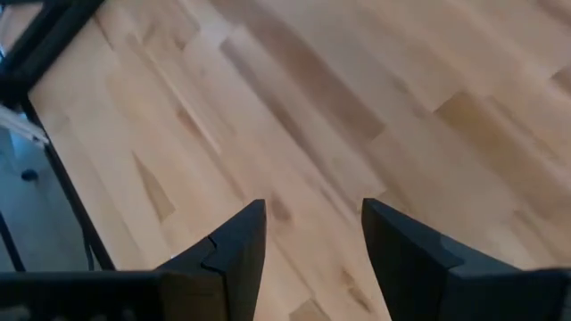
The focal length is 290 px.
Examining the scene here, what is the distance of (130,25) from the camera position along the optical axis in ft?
1.437

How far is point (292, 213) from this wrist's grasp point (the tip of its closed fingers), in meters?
0.226

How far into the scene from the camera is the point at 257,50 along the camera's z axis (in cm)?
36.4

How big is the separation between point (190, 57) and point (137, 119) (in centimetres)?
11.9

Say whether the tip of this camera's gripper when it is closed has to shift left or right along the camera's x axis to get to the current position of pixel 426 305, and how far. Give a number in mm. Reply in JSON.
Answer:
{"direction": "right", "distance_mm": 21}

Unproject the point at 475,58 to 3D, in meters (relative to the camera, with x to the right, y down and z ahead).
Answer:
(0.185, -0.103, 0.288)

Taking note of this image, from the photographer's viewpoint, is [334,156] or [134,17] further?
[134,17]

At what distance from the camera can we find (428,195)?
0.290m

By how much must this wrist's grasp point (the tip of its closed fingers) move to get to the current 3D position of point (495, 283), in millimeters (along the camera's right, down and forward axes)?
(23, 2, -62)

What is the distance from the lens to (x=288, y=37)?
352 mm

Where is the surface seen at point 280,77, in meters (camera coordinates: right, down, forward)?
(-0.012, -0.102, 0.351)

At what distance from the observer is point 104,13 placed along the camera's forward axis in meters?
0.458

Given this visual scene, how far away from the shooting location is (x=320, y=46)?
33.8 centimetres

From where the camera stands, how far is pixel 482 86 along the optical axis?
0.284 metres

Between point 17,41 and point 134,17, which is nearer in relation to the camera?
point 134,17

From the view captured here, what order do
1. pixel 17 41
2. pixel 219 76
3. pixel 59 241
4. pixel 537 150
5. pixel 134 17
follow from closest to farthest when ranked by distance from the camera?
pixel 537 150
pixel 219 76
pixel 134 17
pixel 17 41
pixel 59 241

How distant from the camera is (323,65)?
1.101ft

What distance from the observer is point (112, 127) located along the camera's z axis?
43.0 cm

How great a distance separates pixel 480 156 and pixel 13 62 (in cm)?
71.7

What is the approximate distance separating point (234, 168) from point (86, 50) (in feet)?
1.116

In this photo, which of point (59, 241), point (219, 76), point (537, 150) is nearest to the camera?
point (537, 150)

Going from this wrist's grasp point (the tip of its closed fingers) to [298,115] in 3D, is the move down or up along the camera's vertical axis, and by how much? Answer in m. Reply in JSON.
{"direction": "up", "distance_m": 0.072}

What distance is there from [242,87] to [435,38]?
0.226 meters

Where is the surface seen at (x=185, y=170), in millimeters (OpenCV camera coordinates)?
(-140, 13, 382)

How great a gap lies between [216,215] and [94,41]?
1.173 ft

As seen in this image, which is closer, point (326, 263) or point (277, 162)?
point (326, 263)

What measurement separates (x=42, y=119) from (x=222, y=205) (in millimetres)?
377
